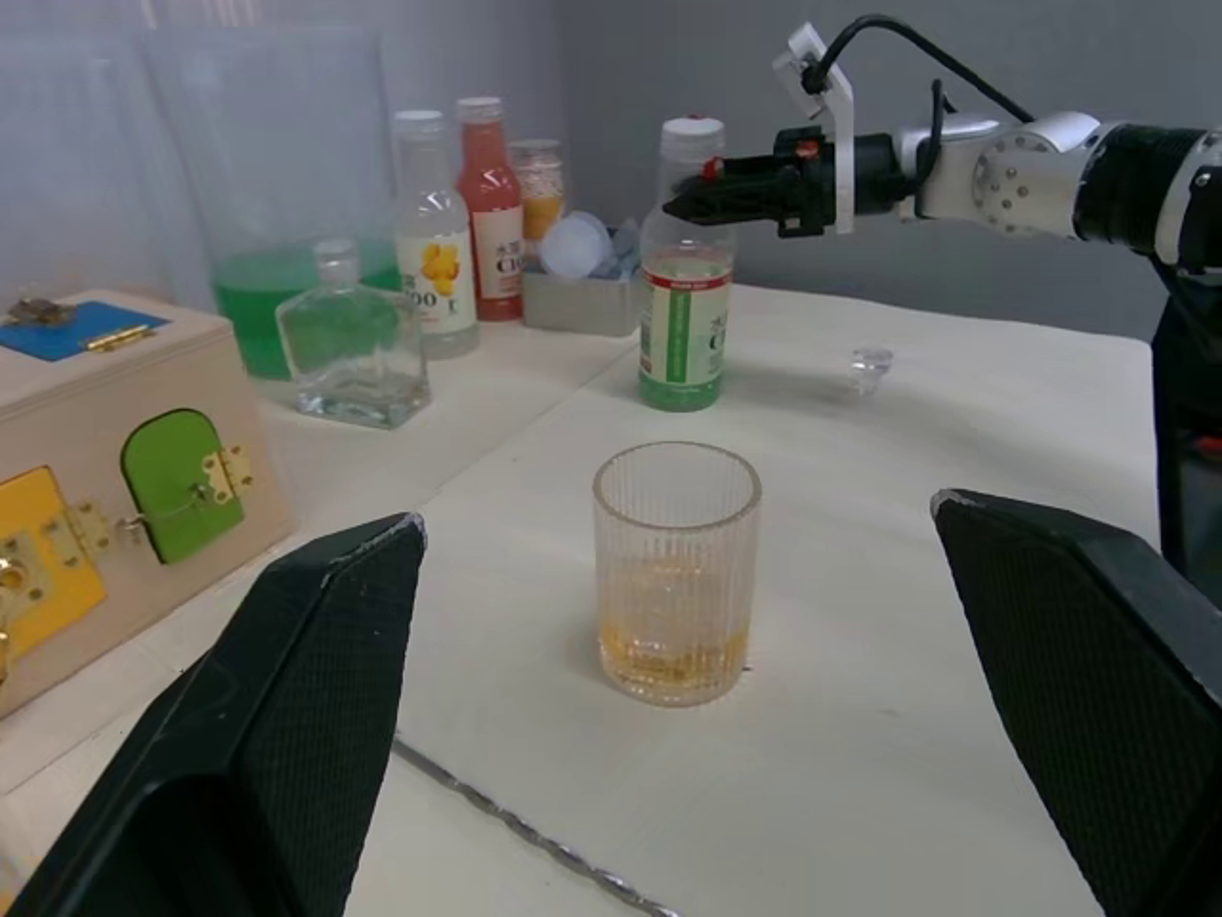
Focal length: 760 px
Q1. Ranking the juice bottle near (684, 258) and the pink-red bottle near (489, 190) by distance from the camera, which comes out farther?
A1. The pink-red bottle.

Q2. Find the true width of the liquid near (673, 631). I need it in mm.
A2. About 63 millimeters.

